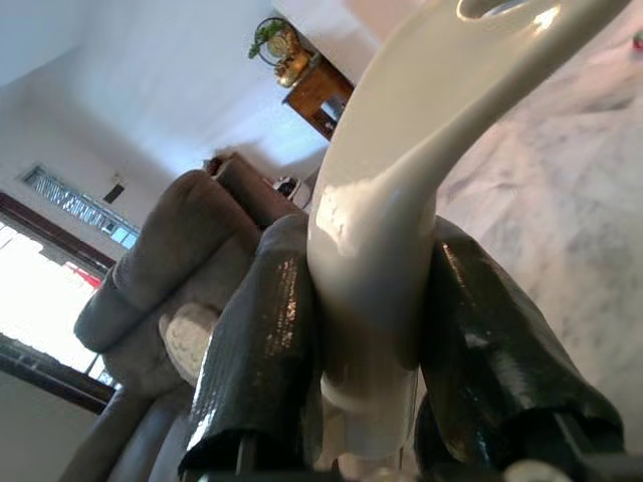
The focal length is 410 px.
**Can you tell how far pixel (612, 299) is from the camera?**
922 millimeters

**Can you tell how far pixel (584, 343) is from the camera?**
920 millimeters

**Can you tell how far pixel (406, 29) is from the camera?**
73 millimeters

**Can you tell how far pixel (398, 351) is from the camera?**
74 millimeters

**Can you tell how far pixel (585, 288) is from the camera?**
977 millimeters

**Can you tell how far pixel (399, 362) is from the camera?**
76 millimeters

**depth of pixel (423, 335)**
71 millimeters

